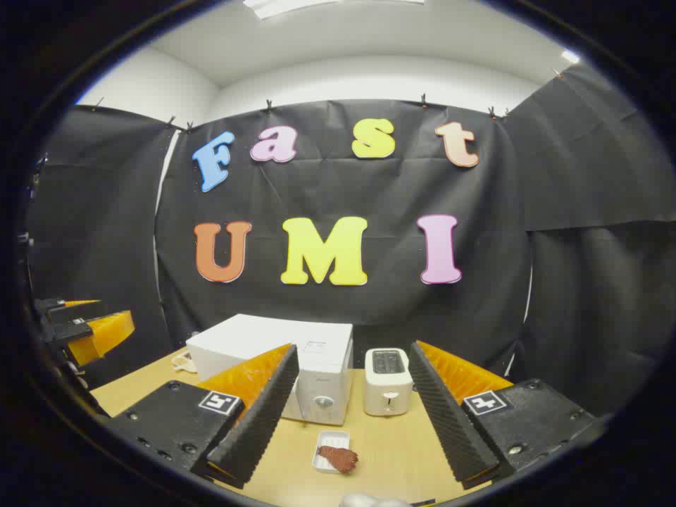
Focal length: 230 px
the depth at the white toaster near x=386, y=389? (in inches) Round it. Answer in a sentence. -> Along the camera's viewing axis, the white toaster near x=386, y=389 is 18 in out.
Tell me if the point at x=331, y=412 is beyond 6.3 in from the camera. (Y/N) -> Y
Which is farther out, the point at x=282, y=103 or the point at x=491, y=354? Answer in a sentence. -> Ranking the point at x=282, y=103 and the point at x=491, y=354 by depth, the farther comes out as the point at x=282, y=103.
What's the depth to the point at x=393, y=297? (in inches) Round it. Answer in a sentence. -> From the lens, the point at x=393, y=297 is about 34 in away.
